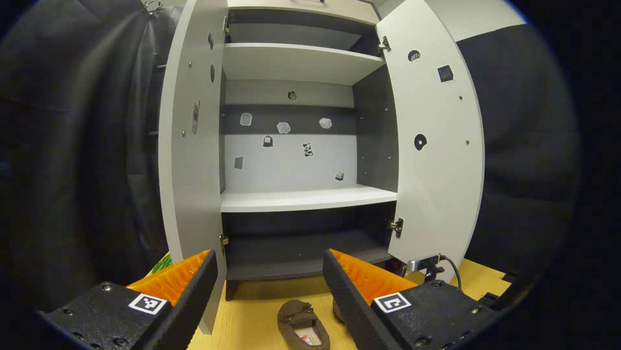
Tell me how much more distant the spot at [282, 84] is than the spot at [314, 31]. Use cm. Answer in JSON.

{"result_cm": 14.7}

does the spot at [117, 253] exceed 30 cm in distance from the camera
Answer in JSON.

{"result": true}

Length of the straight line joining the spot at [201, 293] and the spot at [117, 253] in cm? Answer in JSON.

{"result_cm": 69.0}

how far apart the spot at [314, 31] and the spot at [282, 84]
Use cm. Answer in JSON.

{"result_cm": 27.0}

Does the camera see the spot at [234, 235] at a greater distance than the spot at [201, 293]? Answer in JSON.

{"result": true}

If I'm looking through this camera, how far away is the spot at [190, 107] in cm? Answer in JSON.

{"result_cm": 21.3}

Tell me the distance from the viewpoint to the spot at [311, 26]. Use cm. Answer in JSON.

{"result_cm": 53.8}

